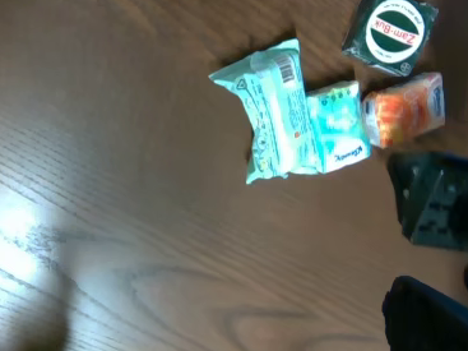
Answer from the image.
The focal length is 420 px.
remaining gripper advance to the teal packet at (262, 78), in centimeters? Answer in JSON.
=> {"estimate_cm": 26.7}
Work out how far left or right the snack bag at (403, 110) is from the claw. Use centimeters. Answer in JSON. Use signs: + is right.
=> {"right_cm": 19.5}
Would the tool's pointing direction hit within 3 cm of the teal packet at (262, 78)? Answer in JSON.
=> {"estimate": false}
